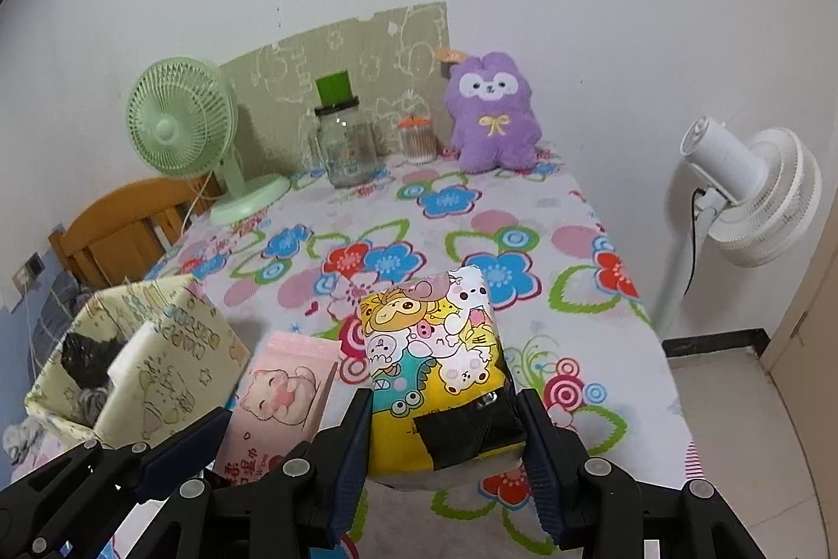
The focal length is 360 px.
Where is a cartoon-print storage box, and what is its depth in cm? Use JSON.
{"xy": [443, 419], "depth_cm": 10.3}
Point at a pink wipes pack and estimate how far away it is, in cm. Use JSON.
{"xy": [284, 387], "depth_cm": 13.9}
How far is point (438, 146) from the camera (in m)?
0.615
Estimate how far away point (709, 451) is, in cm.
78.8
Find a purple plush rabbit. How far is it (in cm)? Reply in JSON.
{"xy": [495, 131], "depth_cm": 47.5}
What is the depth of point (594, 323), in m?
0.269
